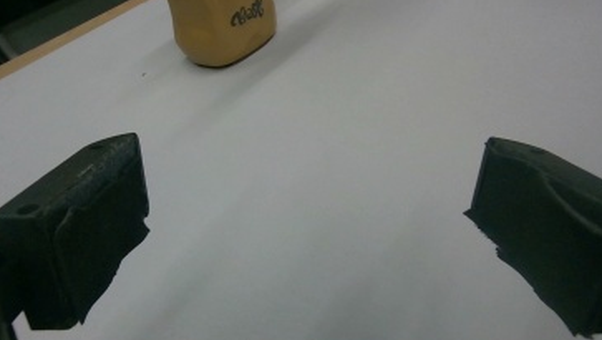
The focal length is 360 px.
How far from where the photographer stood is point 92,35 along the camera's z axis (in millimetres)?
371

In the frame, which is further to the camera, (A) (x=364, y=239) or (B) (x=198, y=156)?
(B) (x=198, y=156)

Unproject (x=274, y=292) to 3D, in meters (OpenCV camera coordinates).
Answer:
(-0.011, 0.049, 0.145)

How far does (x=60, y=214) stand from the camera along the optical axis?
6.2cm

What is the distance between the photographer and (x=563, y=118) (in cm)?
19.3

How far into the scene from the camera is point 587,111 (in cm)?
19.4

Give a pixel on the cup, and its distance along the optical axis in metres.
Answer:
(218, 12), 0.247 metres

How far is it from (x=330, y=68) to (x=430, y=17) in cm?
10.1

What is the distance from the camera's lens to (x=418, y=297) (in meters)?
0.136

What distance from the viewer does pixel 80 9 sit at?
1.454 metres

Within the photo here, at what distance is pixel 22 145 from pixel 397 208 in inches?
10.16

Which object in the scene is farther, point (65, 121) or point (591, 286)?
point (65, 121)

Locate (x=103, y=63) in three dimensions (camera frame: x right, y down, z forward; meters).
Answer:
(-0.183, -0.098, 0.320)

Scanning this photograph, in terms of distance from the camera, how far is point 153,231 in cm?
17.5

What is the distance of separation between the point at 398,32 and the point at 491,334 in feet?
0.732

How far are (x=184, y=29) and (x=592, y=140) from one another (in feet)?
0.847

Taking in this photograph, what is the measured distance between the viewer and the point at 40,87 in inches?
12.08
